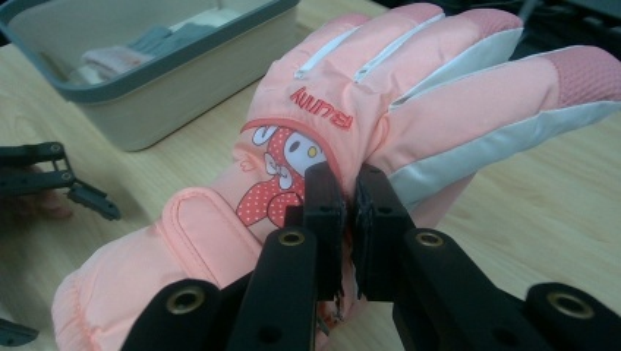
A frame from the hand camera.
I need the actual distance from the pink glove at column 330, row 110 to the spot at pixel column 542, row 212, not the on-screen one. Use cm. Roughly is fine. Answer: 27 centimeters
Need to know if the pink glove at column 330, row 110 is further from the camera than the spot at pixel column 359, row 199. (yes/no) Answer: yes
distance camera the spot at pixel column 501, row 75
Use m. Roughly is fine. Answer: 0.12 meters
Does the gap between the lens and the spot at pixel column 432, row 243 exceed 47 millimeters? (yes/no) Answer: yes
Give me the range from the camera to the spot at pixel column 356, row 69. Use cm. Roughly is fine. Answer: 15 centimeters
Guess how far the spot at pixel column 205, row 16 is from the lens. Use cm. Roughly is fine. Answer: 46 centimeters
